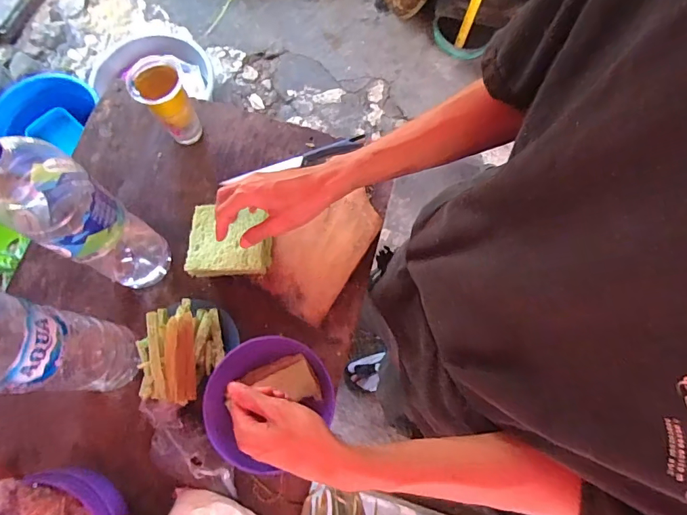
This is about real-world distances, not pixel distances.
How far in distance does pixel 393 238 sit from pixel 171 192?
3.168 ft

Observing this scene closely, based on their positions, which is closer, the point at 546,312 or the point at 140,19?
the point at 546,312

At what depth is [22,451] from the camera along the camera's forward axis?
57.4cm

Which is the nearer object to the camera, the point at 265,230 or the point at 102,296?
the point at 265,230

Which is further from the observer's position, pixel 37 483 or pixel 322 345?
pixel 322 345

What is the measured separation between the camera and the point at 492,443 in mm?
395

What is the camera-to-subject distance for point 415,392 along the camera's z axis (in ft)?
1.66

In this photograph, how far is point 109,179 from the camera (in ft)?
2.21

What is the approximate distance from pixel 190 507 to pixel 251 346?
184 mm

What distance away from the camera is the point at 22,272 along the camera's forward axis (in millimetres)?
653

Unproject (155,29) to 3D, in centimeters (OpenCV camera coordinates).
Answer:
(-78.1, -94.7, 180.2)

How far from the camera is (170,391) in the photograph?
0.54 m

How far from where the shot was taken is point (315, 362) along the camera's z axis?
1.843ft

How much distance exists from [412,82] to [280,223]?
142.4 centimetres

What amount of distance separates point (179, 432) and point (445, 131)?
18.36 inches

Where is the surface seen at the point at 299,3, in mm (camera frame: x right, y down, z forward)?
(-182, -1039, 1777)

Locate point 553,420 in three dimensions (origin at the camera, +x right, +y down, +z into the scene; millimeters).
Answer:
(151, 117, 312)

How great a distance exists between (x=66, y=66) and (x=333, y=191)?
5.925 ft

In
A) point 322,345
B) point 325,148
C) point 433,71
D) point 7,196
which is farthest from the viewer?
point 433,71

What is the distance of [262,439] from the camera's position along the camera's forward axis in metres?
0.42

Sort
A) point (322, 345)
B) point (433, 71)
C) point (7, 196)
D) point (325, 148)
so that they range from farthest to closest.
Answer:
1. point (433, 71)
2. point (325, 148)
3. point (322, 345)
4. point (7, 196)

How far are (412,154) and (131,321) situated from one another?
17.62 inches

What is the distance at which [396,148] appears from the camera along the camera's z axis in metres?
0.47
